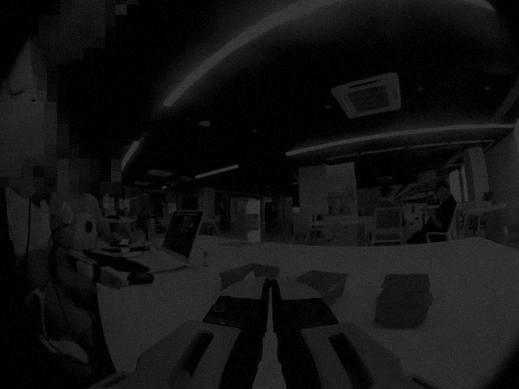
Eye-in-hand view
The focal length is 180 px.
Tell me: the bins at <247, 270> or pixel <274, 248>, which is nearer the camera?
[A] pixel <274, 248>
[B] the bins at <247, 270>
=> B
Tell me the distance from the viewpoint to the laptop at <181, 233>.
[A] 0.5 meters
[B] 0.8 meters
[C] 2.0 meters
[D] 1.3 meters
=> B
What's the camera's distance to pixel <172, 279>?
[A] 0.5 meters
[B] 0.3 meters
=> A
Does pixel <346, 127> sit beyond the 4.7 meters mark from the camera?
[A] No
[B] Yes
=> A
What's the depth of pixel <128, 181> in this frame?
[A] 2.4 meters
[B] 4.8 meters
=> B
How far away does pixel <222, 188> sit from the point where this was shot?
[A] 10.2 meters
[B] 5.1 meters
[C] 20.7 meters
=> B
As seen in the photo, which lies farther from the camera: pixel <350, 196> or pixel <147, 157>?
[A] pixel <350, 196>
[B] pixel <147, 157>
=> B
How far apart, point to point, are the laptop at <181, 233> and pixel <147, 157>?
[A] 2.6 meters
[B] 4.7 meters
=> B
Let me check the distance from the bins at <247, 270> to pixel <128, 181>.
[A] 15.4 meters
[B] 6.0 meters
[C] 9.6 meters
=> B
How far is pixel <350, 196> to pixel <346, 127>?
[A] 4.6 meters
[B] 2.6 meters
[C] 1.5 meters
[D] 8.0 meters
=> C
